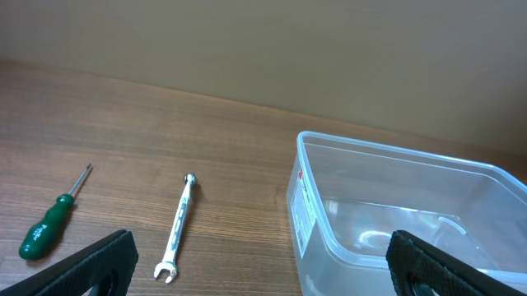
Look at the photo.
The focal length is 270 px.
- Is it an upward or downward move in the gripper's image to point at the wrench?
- Down, as the camera sees it.
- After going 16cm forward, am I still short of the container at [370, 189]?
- Yep
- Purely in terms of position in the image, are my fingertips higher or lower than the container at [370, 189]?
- The fingertips are lower in the image.
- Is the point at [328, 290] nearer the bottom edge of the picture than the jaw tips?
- Yep.
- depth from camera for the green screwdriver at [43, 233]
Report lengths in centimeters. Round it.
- About 24cm.
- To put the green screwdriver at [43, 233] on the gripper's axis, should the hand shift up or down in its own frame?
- You'd move down.
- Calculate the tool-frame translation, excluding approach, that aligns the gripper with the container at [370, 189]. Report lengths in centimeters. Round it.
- Go 15cm right and 15cm down.
